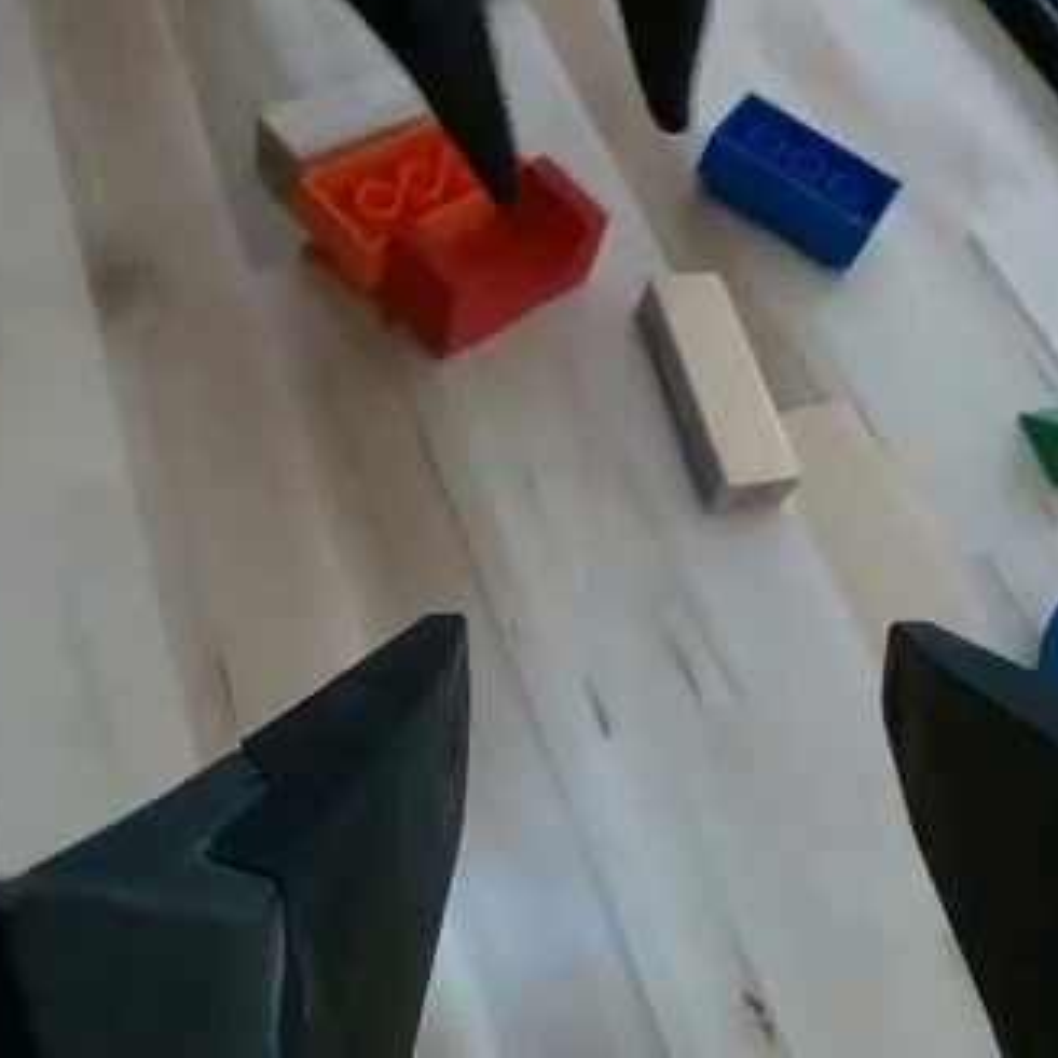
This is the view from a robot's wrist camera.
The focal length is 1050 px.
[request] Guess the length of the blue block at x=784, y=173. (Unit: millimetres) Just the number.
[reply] 61
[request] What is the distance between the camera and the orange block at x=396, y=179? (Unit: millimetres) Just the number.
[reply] 315
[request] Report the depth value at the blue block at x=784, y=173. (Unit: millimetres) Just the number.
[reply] 360
